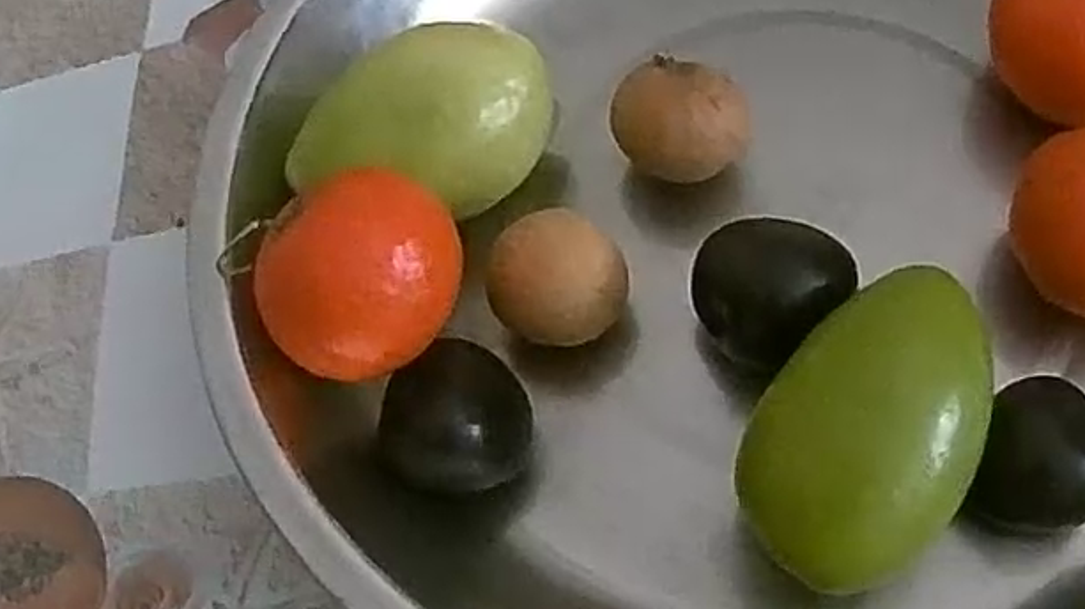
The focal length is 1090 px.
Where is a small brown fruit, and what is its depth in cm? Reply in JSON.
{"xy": [560, 285], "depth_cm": 19.0}
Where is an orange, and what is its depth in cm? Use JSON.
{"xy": [353, 285], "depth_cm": 17.1}
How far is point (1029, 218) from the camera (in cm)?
18.4
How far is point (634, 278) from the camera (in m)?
0.210
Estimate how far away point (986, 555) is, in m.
0.179
